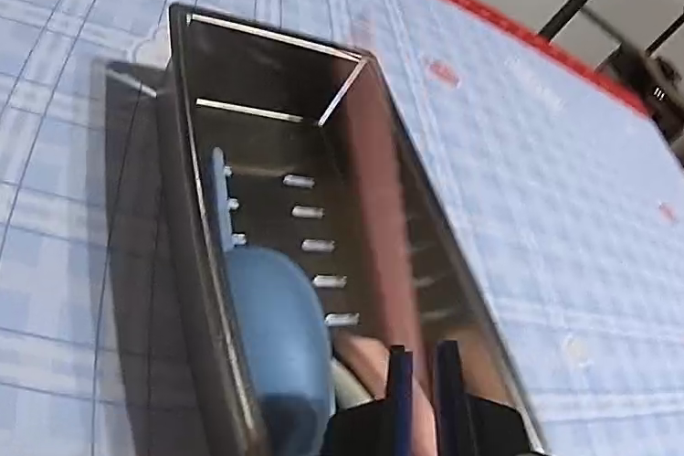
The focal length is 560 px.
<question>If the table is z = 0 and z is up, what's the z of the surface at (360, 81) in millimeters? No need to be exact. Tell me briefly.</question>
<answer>It's 32 millimeters up.</answer>
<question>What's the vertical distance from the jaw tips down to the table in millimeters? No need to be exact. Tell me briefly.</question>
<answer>The tips are 55 millimeters up.</answer>
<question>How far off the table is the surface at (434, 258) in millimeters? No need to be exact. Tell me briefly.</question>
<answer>It's 32 millimeters up.</answer>
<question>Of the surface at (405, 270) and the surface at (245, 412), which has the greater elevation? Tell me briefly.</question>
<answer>It's the surface at (245, 412).</answer>
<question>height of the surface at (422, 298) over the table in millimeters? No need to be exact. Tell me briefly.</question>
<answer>Its height is 21 millimeters.</answer>
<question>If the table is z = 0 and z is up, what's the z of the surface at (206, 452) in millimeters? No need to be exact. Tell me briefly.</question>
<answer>It's 0 millimeters up.</answer>
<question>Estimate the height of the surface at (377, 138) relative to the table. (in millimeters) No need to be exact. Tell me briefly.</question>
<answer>It's 28 millimeters up.</answer>
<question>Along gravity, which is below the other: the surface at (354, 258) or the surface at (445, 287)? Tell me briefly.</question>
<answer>The surface at (354, 258) is lower.</answer>
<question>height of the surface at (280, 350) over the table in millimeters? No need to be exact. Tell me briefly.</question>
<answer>It's 27 millimeters up.</answer>
